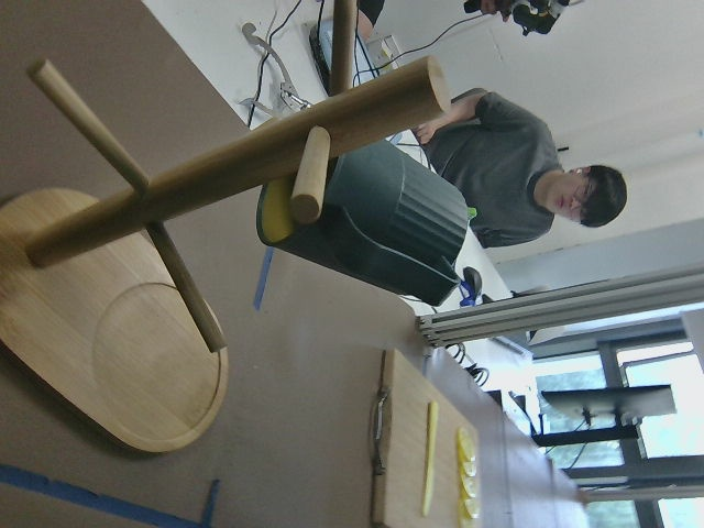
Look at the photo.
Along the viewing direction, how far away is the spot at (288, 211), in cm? 27.7 cm
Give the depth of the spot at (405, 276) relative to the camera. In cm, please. 25.2 cm
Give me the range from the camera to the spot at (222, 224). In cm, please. 51.1 cm
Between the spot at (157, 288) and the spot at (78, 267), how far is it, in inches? 2.6 in
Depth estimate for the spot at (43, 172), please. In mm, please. 361 mm
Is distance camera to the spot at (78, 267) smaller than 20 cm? No
